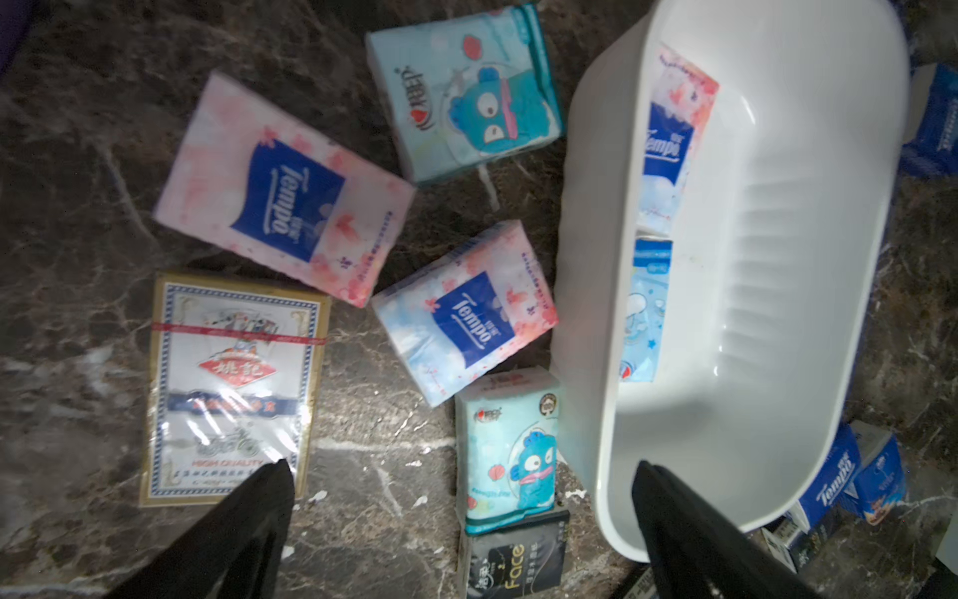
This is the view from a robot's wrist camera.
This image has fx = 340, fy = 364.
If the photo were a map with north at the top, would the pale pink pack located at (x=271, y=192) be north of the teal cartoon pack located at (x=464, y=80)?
no
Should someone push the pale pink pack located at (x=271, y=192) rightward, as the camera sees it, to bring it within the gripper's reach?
yes
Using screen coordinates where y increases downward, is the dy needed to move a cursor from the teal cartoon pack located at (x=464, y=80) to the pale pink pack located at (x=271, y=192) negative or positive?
positive
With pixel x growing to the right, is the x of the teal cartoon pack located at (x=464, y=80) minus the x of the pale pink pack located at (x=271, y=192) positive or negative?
positive
